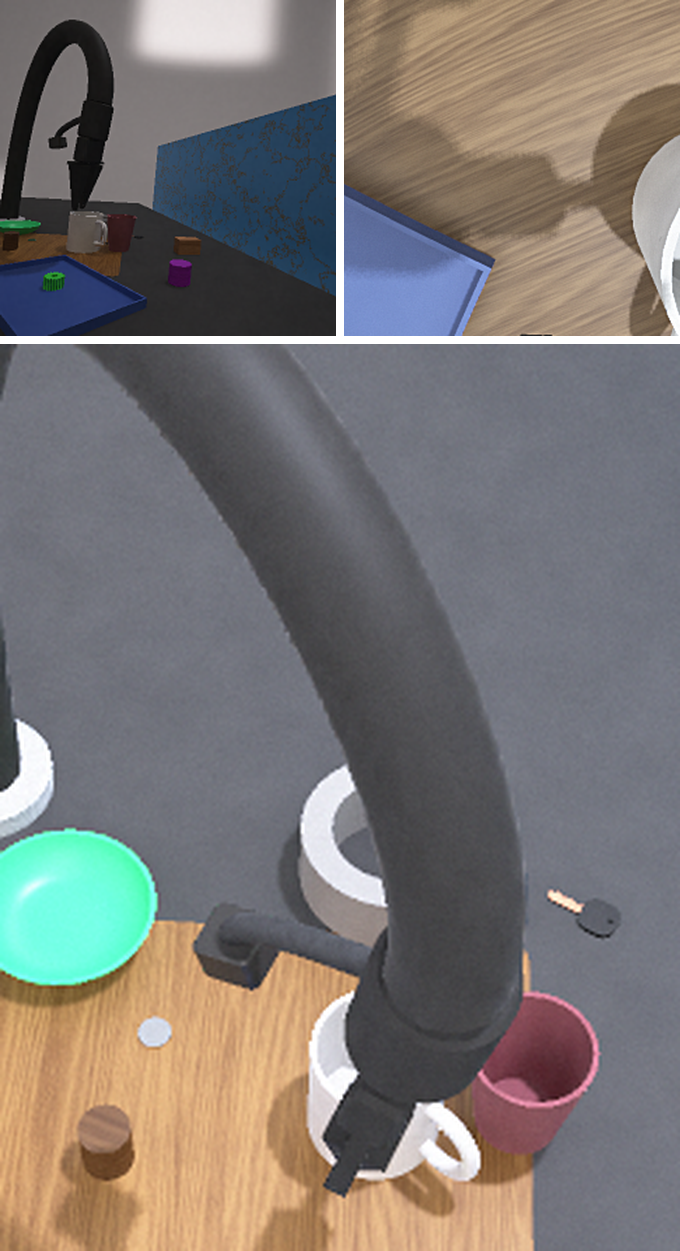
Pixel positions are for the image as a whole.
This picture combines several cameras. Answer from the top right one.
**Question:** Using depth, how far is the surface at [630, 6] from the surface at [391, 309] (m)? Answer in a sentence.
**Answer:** The distance from the surface at [630, 6] to the surface at [391, 309] is 0.175m.

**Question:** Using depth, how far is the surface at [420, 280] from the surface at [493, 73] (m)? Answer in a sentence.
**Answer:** The distance from the surface at [420, 280] to the surface at [493, 73] is 0.099m.

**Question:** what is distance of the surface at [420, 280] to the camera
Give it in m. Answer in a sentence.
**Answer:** The surface at [420, 280] has a depth from the camera of 0.239m.

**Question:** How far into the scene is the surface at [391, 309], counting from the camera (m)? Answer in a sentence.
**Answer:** Measured from the camera, the surface at [391, 309] is 0.243m away.

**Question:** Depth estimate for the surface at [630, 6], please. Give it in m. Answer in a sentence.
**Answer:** In this image, the depth of the surface at [630, 6] is roughly 0.215m.

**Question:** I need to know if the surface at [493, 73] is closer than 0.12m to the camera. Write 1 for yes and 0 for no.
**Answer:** 0

